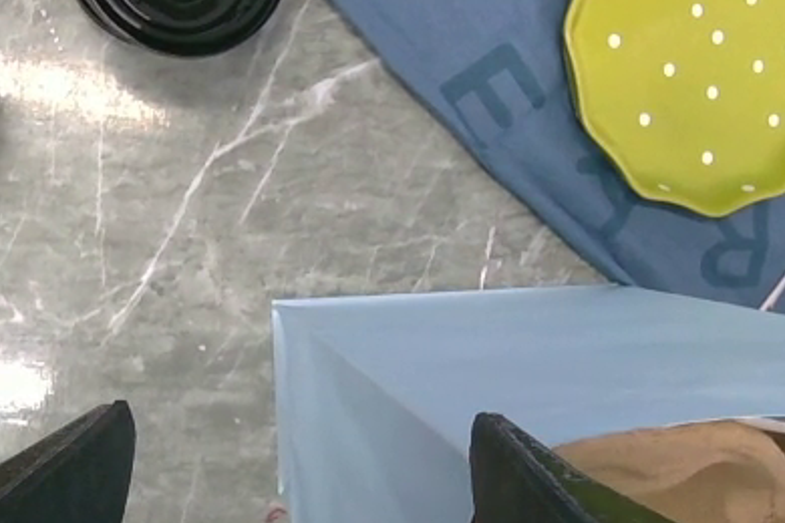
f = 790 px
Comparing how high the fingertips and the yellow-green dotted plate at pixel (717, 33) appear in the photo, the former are lower.
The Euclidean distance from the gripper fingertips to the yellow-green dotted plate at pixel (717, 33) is 42.8 centimetres.
